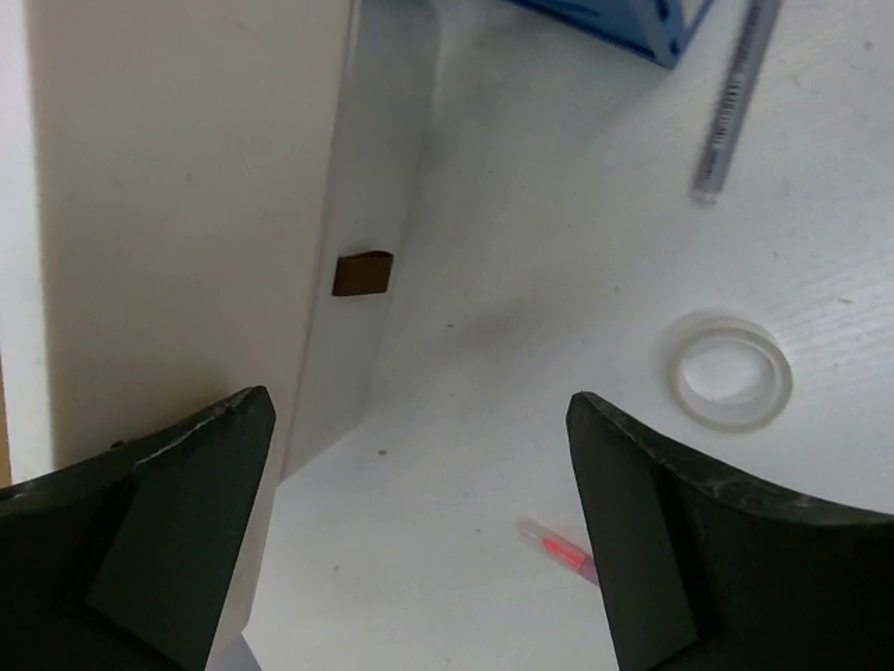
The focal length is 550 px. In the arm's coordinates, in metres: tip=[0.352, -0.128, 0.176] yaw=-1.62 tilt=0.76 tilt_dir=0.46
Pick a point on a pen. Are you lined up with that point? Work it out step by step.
Pen: at (559, 548)
Going straight down, the gripper lands at: (556, 306)
Offset right in the image ≈ 0.008 m
Offset up in the image ≈ -0.146 m
Image right, in the arm's axes = (cos(yaw), sin(yaw)) = (cos(-1.62), sin(-1.62)) = (-0.049, -0.999)
Image up, in the arm's axes = (-sin(yaw), cos(yaw)) = (0.999, -0.049)
Move = offset right * image right + offset up * image up = 0.008 * (-0.049, -0.999) + (-0.146) * (0.999, -0.049) = (-0.146, -0.001) m
New position = tip + move = (0.352, -0.128) + (-0.146, -0.001) = (0.206, -0.129) m
Length of the move = sqrt((-0.146)^2 + (-0.001)^2) = 0.146 m
Lined up (within 0.02 m)? 0.146 >= 0.02, so no
